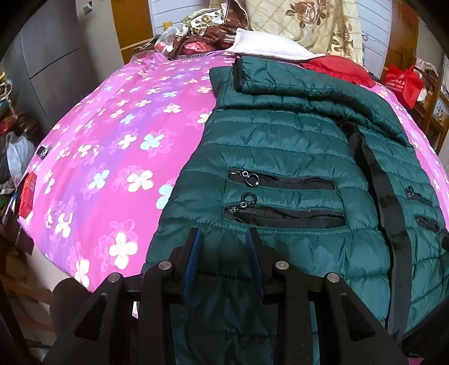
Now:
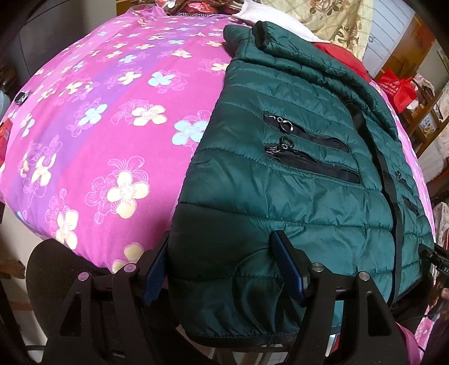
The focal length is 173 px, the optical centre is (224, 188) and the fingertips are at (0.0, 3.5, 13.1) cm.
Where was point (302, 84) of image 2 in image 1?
[283, 119]
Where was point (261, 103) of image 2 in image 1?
[227, 160]
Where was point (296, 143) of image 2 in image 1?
[262, 196]
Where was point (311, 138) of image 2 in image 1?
[285, 184]
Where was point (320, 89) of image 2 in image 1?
[307, 118]
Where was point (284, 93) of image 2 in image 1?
[258, 138]
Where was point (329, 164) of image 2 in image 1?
[304, 210]
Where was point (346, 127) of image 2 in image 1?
[335, 157]
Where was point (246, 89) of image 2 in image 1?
[214, 146]
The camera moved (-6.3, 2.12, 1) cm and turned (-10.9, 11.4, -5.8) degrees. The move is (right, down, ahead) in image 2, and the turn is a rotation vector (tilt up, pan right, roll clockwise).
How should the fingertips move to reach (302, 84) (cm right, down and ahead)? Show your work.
Same point in image 1: (283, 119)
Lens distortion: too large to triangulate
Depth ≈ 20.3 cm
Right of the camera ≈ 11.5 cm
Down from the camera ≈ -15.4 cm
Offset = (right, down, depth) - fingertips = (11.5, -15.4, 20.3) - (0.0, 3.5, 13.1) = (11.5, -18.9, 7.2) cm
Between the fingers? no
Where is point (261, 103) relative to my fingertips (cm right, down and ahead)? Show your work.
Same point in image 1: (227, 160)
Lens distortion: large, but it has little effect on this depth
Corrected for the turn = (227, 160) rotated by (10.9, -11.4, 5.8) degrees = (196, 123)
Shift in x = 196 - 261 = -65 px
Pixels from centre = 196 - 224 = -28 px
Depth = (focal length * move right - pixels from centre * move ahead) / shift = (173 * (-6.3) - (-28) * 1) / (-65) = (-1089.9 - (-28)) / (-65) = -1061.9 / (-65) = 16.3 cm
Right of the camera ≈ 3.9 cm
Down from the camera ≈ -8.9 cm
Offset = (right, down, depth) - fingertips = (3.9, -8.9, 16.3) - (0.0, 3.5, 13.1) = (3.9, -12.4, 3.2) cm
Between the fingers? no
